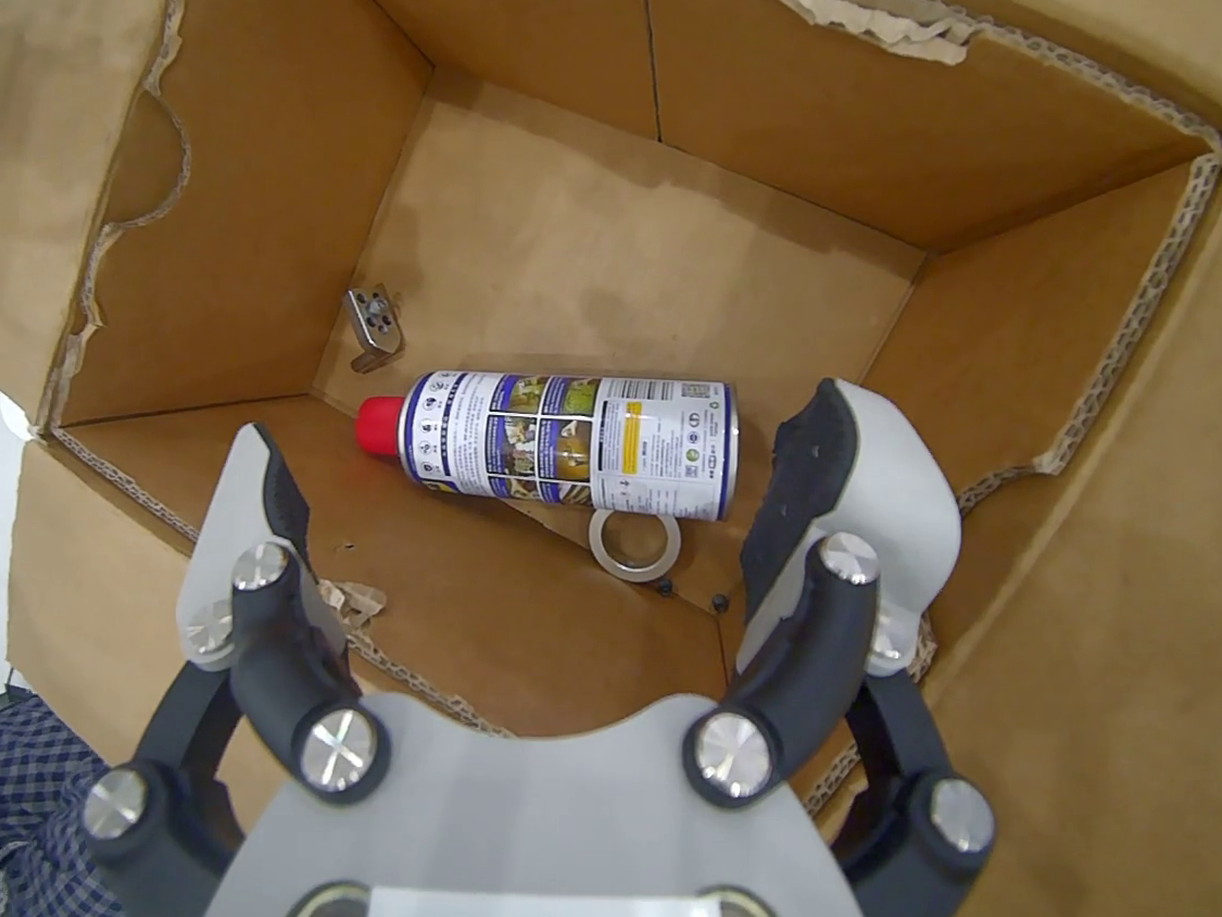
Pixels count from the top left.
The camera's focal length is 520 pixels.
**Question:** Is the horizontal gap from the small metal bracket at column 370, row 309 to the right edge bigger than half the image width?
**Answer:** yes

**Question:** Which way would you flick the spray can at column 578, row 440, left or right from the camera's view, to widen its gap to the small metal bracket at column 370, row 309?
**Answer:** right

